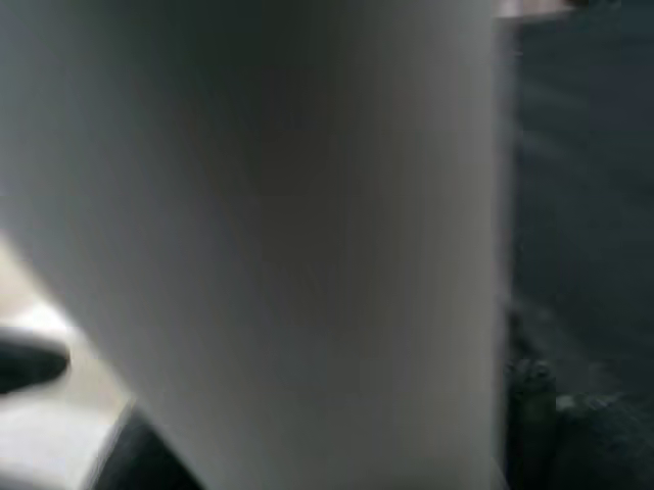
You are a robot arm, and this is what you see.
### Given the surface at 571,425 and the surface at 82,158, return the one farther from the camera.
The surface at 571,425

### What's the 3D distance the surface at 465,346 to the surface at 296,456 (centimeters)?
3.0 cm

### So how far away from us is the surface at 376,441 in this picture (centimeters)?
6.1 cm

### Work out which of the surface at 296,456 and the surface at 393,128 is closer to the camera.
The surface at 393,128

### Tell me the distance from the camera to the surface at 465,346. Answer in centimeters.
5.6 cm

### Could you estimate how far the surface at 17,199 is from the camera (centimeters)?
4.4 cm

